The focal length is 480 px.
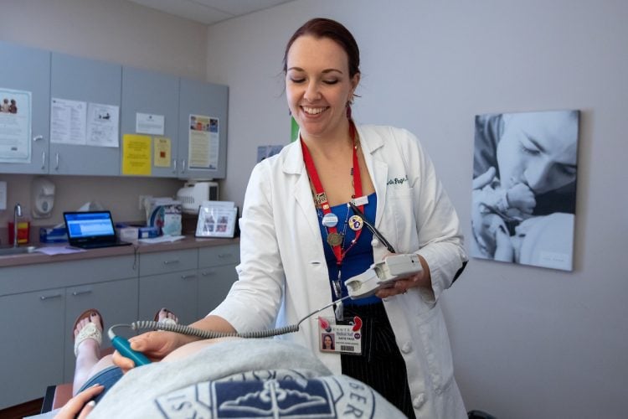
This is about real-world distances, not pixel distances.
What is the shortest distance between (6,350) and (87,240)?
0.76 m

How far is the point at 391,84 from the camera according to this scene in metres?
2.89

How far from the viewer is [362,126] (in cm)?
145

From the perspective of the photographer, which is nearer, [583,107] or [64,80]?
[583,107]

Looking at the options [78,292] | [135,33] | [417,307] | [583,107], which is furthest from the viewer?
[135,33]

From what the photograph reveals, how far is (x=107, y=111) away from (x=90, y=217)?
2.29ft

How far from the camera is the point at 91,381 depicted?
1.06 meters

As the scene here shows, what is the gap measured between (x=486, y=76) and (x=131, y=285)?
7.90 feet

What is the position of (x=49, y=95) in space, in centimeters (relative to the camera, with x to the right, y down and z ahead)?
(-157, -68, 286)

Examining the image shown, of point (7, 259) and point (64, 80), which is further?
point (64, 80)

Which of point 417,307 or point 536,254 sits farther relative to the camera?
point 536,254

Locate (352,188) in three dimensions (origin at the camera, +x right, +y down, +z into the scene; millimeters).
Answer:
(107, -56, 1323)

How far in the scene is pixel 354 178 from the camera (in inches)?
52.5

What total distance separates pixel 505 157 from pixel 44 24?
2.96 metres

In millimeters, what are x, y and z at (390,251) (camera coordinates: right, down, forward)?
(196, 108, 1228)

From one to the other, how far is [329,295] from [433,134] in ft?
5.70

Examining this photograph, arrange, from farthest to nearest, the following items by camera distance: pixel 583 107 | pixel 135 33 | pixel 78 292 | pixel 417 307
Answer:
pixel 135 33
pixel 78 292
pixel 583 107
pixel 417 307

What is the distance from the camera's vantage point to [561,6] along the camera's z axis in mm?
2240

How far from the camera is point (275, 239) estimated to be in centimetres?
130

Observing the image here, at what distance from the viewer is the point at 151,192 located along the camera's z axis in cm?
384

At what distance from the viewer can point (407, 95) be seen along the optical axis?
282 cm

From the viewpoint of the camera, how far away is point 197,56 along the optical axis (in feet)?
13.3

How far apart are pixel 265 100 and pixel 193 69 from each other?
2.66ft
